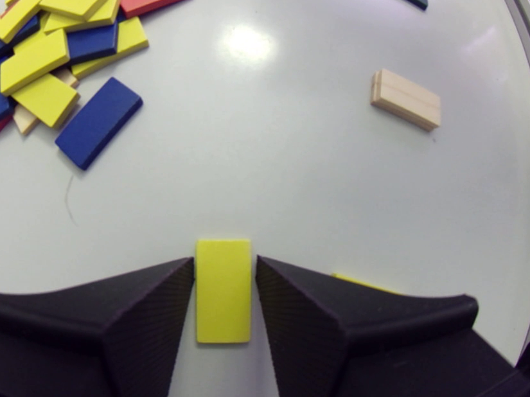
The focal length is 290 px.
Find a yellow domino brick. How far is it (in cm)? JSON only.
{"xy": [222, 254], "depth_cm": 12.6}
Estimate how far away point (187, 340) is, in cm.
11.2
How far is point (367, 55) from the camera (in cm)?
13.5
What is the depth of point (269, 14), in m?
0.139
